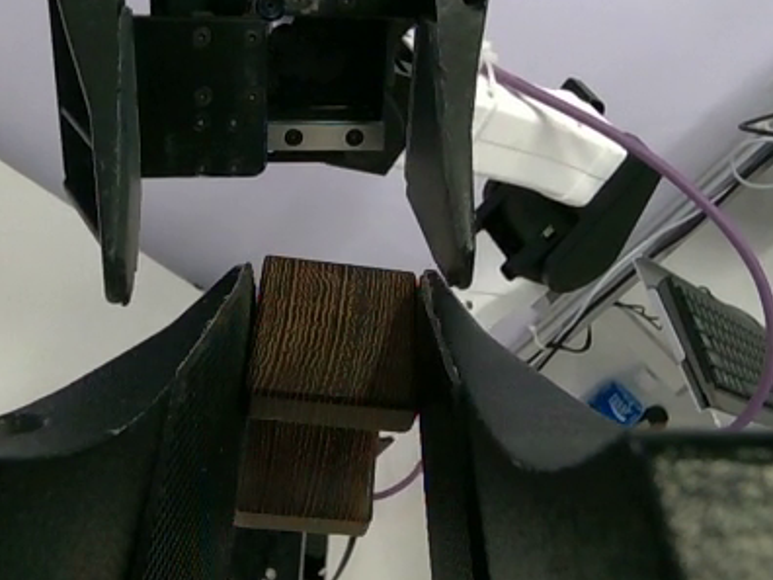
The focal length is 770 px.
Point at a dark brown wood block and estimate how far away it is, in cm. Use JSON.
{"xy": [334, 323], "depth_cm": 14.0}
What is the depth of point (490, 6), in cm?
77.6
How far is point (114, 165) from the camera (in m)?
0.173
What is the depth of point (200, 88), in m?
0.226
